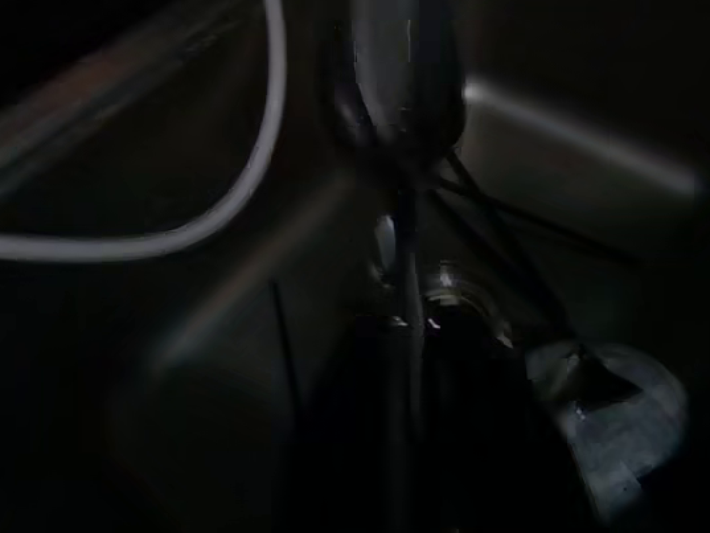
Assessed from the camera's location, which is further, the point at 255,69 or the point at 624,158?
the point at 624,158

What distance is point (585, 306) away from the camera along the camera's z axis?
0.418m

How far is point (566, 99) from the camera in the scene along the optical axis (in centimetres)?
49.5

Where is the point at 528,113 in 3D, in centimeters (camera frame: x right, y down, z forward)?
(16.7, -14.8, 51.5)

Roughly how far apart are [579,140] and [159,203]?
375 millimetres

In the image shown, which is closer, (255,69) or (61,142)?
(61,142)

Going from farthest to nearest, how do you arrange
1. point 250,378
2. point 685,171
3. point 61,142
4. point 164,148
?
1. point 685,171
2. point 250,378
3. point 164,148
4. point 61,142

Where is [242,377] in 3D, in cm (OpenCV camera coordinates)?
(-8.2, 8.2, 40.5)

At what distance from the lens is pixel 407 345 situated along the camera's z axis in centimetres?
8.8

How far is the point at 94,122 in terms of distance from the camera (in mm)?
287

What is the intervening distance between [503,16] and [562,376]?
32.8 centimetres

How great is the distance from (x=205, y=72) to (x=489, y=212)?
0.263 meters

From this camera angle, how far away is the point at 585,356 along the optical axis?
311 mm

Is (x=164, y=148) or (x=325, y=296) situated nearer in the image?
(x=164, y=148)

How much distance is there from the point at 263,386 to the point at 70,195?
0.190 meters

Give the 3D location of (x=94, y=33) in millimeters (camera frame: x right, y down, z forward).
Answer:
(-138, -123, 285)

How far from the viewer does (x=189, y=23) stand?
312 mm

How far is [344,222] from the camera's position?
1.534ft

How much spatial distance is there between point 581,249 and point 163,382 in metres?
0.343

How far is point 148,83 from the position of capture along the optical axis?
303mm

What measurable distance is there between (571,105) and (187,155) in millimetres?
352

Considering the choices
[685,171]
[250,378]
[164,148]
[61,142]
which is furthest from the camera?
[685,171]

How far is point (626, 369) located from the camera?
0.984 ft
